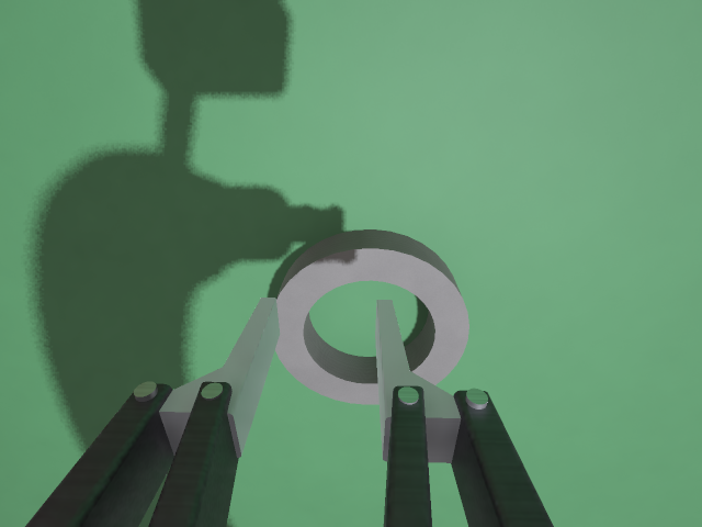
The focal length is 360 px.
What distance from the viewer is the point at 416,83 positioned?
0.166 m

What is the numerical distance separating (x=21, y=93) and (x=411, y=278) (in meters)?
0.210

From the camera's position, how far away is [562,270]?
0.211 meters

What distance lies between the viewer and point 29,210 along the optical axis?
202 mm

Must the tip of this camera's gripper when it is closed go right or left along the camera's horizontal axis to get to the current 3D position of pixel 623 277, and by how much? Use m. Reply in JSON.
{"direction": "right", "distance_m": 0.168}

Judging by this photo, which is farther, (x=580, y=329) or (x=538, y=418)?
(x=538, y=418)

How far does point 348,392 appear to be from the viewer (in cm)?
23.1

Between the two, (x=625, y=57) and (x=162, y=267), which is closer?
(x=625, y=57)

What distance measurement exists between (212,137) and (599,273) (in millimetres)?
228

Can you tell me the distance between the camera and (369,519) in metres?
0.348

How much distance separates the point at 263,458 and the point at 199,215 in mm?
219

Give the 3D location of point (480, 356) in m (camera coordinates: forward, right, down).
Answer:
(0.244, 0.088, 0.063)

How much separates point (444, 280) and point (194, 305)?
15.6cm

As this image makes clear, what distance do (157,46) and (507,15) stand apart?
0.154 metres

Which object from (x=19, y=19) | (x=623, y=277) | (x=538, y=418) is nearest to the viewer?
(x=19, y=19)

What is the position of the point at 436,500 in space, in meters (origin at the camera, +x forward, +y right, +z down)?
(0.329, 0.078, 0.216)

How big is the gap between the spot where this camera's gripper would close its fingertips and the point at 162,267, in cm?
14.3

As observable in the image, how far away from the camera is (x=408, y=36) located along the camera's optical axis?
157 mm

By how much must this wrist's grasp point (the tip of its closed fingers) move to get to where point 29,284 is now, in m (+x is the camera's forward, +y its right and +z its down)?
(0.104, -0.194, -0.005)

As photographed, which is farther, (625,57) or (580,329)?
(580,329)

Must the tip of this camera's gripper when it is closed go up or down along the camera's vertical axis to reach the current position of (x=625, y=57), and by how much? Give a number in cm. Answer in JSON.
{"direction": "up", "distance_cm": 10.9}

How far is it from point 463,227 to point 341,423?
0.590 feet

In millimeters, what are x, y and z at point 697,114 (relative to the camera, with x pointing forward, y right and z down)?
(169, 162, -70)

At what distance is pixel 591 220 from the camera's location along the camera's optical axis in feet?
0.641

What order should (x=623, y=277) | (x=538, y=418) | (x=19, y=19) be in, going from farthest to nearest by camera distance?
(x=538, y=418), (x=623, y=277), (x=19, y=19)

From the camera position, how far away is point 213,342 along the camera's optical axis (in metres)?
0.245

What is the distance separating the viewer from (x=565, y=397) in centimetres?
26.1
